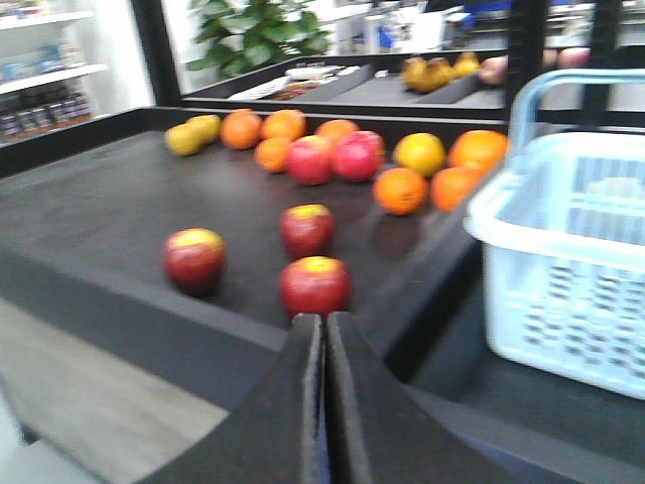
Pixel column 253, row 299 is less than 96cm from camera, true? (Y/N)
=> Y
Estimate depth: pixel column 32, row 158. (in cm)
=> 131.0cm
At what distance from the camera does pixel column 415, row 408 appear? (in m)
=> 0.079m
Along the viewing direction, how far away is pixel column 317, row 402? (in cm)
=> 8.7cm
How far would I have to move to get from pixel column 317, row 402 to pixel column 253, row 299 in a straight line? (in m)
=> 0.550m
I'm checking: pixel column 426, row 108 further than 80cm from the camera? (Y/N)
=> Y
